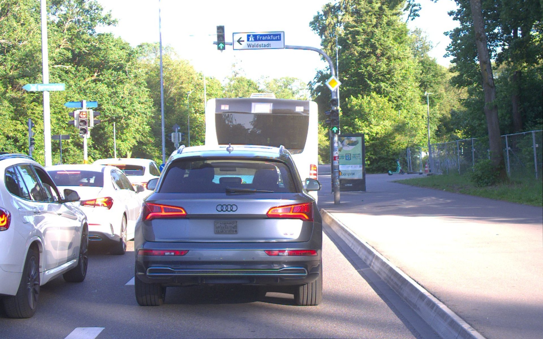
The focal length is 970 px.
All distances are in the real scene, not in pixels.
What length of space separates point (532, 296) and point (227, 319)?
9.57 feet

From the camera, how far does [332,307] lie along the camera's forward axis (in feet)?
32.4

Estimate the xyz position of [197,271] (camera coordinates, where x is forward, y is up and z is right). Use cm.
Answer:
(879, -95, -66)

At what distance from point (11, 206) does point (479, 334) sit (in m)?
4.19

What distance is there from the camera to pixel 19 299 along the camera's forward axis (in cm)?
871

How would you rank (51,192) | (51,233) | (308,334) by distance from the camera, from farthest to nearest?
(51,192) → (51,233) → (308,334)

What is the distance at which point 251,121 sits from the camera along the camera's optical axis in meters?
21.1

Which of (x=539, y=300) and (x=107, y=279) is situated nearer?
(x=539, y=300)

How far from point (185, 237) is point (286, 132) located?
484 inches

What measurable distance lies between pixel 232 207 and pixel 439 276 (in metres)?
3.18

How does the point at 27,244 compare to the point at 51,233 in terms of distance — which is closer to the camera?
the point at 27,244

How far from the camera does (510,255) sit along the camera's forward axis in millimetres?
12808

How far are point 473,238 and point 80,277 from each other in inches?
265

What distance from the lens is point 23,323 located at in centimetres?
887

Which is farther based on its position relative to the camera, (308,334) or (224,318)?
(224,318)

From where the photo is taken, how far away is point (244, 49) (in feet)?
106

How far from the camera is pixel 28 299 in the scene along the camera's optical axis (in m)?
8.86

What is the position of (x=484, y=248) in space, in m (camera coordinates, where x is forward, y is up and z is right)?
(13.88, -1.17, 3.08)

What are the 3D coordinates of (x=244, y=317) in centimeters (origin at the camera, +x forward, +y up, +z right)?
(912, -142, -23)

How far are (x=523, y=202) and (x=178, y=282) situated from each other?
60.2 feet

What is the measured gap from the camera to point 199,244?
28.9ft

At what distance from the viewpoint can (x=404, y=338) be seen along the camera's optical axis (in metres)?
8.17

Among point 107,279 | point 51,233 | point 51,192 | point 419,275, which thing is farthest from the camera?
point 107,279
